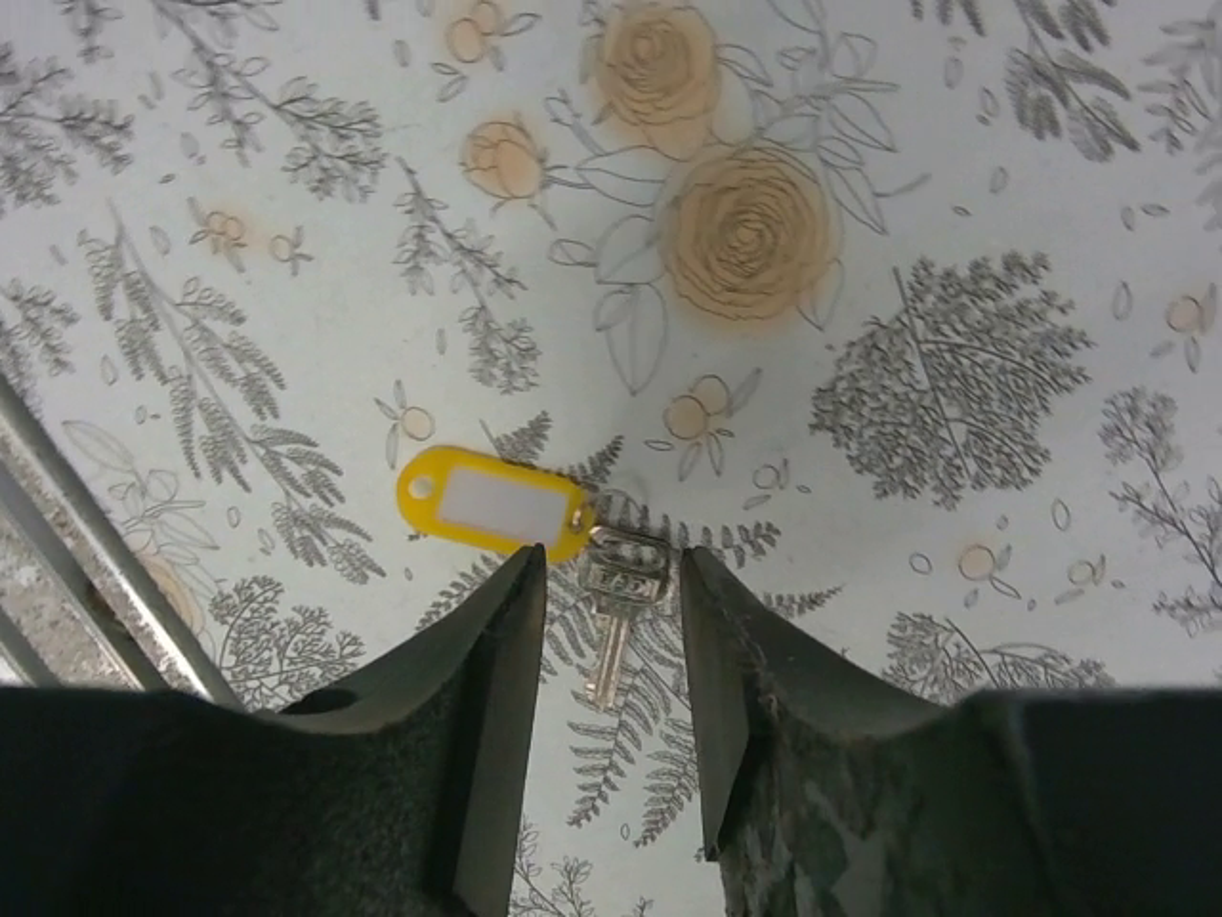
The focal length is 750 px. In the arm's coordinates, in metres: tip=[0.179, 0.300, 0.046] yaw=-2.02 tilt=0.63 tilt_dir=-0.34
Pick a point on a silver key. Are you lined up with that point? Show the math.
Silver key: pixel (625, 568)
Spot straight below the gripper: (628, 503)
Gap right in the picture: about -0.001 m
Gap up in the picture: about -0.017 m
Picture right, in the arm's axes = (cos(yaw), sin(yaw)) = (cos(-2.02), sin(-2.02)) = (-0.434, -0.901)
Picture up, in the arm's axes = (-sin(yaw), cos(yaw)) = (0.901, -0.434)
Move = gap right * picture right + gap up * picture up = -0.001 * (-0.434, -0.901) + (-0.017) * (0.901, -0.434) = (-0.015, 0.008) m
Goal = tip + move = (0.179, 0.300) + (-0.015, 0.008) = (0.164, 0.308) m
Distance to move = sqrt((-0.015)^2 + 0.008^2) = 0.017 m
Lined up (within 0.02 m)? 0.017 < 0.02, so yes
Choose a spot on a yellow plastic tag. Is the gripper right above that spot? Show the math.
Yellow plastic tag: pixel (482, 501)
Spot straight below the gripper: (628, 503)
Gap right in the picture: about -0.036 m
Gap up in the picture: about 0.001 m
Picture right, in the arm's axes = (cos(yaw), sin(yaw)) = (cos(-2.02), sin(-2.02)) = (-0.434, -0.901)
Picture up, in the arm's axes = (-sin(yaw), cos(yaw)) = (0.901, -0.434)
Move = gap right * picture right + gap up * picture up = -0.036 * (-0.434, -0.901) + 0.001 * (0.901, -0.434) = (0.017, 0.032) m
Goal = tip + move = (0.179, 0.300) + (0.017, 0.032) = (0.196, 0.332) m
Distance to move = sqrt(0.017^2 + 0.032^2) = 0.036 m
Lined up (within 0.02 m)? 0.036 >= 0.02, so no
